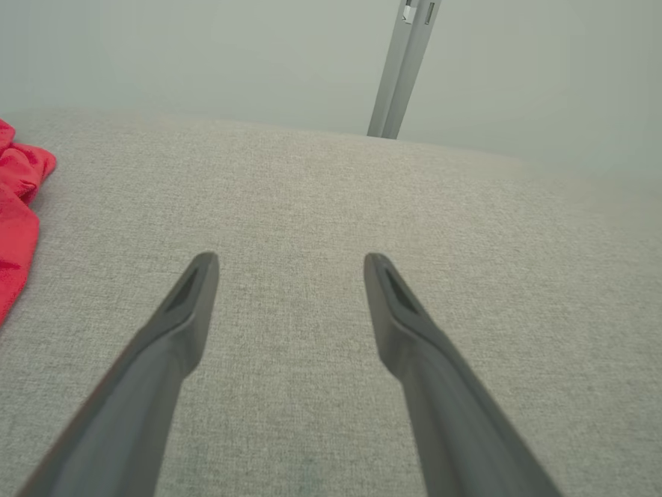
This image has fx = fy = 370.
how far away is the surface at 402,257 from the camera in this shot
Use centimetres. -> 25.5 centimeters.
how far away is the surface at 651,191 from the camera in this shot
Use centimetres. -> 45.1 centimeters.
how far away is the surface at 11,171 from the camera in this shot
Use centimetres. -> 22.1 centimeters.
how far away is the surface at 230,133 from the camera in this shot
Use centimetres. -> 35.6 centimeters.
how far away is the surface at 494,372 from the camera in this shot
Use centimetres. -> 20.2 centimeters.
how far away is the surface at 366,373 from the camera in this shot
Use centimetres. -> 18.5 centimeters.
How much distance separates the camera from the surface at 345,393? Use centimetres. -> 17.6 centimeters.
